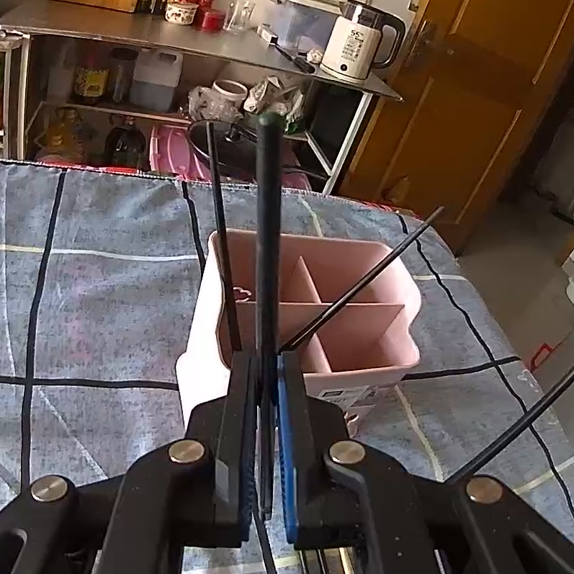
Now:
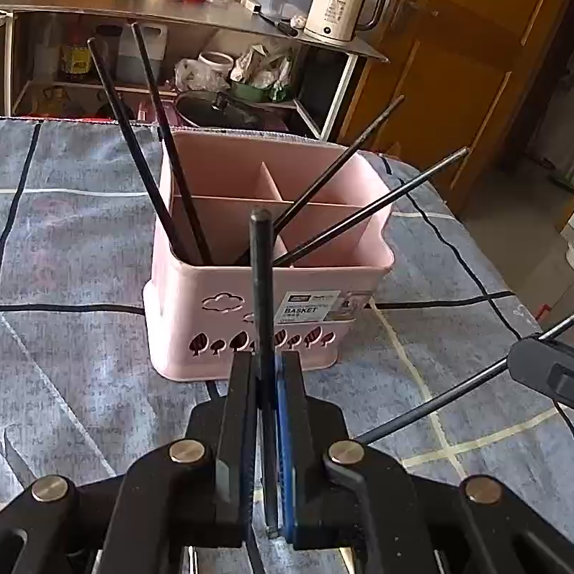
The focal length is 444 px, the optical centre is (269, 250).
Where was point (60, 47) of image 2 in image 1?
[75, 69]
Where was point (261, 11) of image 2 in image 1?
[277, 42]
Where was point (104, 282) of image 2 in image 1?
[138, 357]
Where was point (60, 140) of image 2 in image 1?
[86, 193]
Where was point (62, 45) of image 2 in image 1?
[76, 67]
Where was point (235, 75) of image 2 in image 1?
[249, 106]
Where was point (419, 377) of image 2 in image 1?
[430, 448]
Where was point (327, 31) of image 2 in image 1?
[343, 68]
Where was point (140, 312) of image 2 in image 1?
[173, 387]
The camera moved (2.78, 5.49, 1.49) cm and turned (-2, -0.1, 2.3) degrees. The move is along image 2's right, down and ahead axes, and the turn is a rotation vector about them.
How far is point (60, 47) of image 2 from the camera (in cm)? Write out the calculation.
Same point in image 1: (75, 69)
Lens distortion: too large to triangulate
Estimated depth ≈ 124.8 cm
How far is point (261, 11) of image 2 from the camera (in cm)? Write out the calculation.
Same point in image 1: (277, 42)
Lens distortion: too large to triangulate
Estimated depth ≈ 131.7 cm
